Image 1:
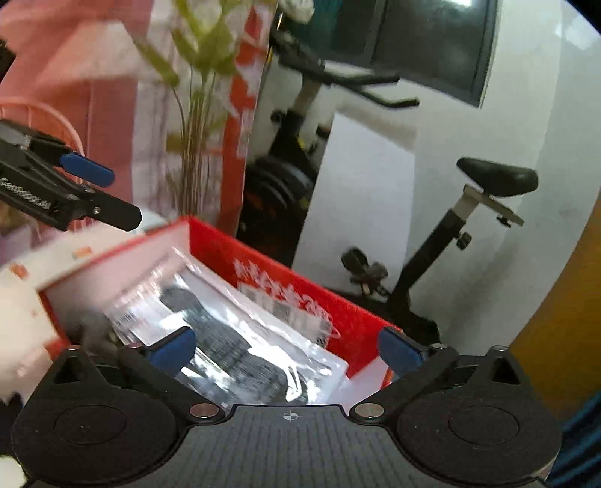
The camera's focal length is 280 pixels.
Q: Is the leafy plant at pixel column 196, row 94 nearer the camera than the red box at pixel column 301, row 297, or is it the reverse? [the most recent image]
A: the red box
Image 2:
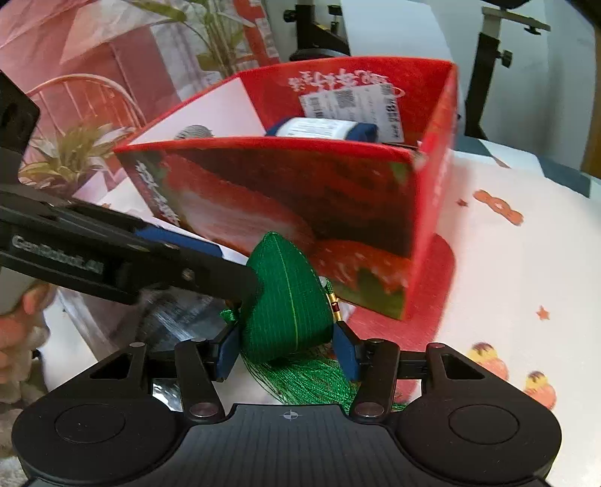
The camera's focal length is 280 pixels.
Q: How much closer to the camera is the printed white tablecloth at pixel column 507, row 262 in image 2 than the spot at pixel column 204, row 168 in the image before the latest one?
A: 20.9 inches
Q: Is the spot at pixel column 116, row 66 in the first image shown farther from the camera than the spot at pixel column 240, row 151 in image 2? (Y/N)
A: Y
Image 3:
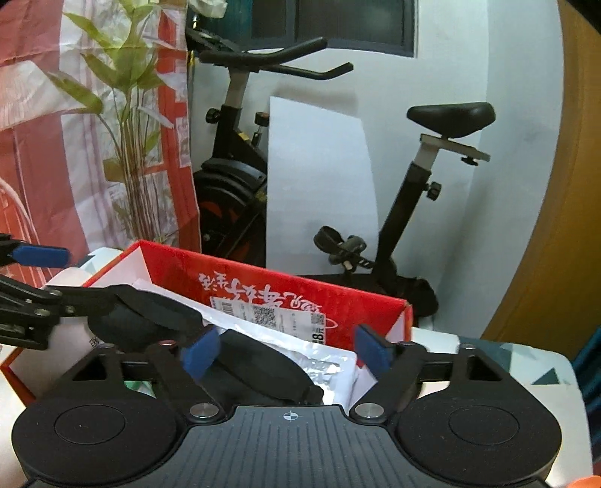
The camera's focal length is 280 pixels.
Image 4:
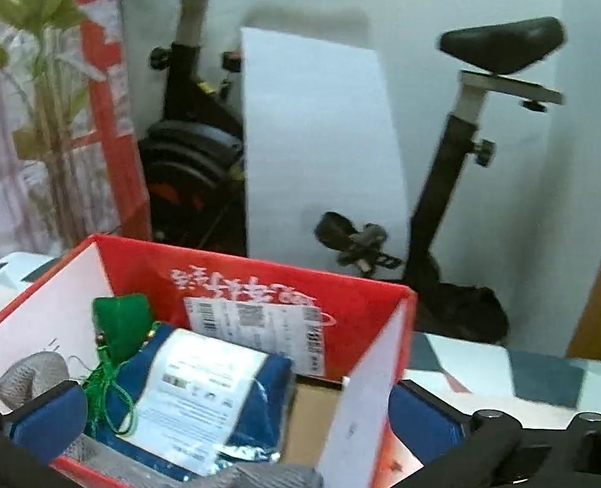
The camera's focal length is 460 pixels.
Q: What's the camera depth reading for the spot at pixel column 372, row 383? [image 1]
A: 8.9 inches
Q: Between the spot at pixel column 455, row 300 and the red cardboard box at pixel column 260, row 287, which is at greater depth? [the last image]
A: the spot at pixel column 455, row 300
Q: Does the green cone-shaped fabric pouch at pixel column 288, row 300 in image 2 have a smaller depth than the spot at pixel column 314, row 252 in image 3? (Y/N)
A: Y
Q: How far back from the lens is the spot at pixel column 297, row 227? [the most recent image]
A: 35.9 inches
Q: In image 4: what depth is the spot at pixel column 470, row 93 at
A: 30.8 inches
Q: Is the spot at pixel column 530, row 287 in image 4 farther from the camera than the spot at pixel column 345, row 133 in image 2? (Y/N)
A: Y
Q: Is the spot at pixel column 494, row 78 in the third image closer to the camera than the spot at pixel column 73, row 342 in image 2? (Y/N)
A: N
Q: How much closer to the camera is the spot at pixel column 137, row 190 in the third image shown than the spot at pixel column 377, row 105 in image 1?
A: 11.5 inches
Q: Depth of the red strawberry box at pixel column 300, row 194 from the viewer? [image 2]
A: 5.5 inches
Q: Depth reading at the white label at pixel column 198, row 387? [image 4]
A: 14.6 inches
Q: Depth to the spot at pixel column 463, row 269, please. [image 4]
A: 49.7 inches
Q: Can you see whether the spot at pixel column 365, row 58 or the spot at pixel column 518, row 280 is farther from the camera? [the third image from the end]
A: the spot at pixel column 365, row 58
